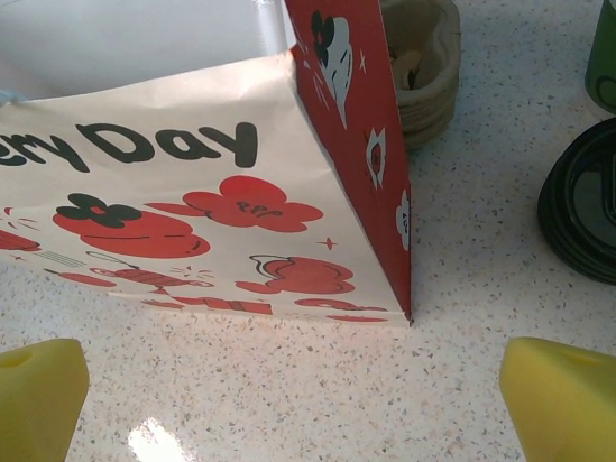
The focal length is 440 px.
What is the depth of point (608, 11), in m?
0.25
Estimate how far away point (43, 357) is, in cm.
8.0
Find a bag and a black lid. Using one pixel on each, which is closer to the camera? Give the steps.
Bag: pixel (195, 164), depth ≈ 10.6 cm
Black lid: pixel (591, 193), depth ≈ 25.4 cm
Comparison: 10.6 < 25.4
Answer: bag
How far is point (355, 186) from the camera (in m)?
0.13
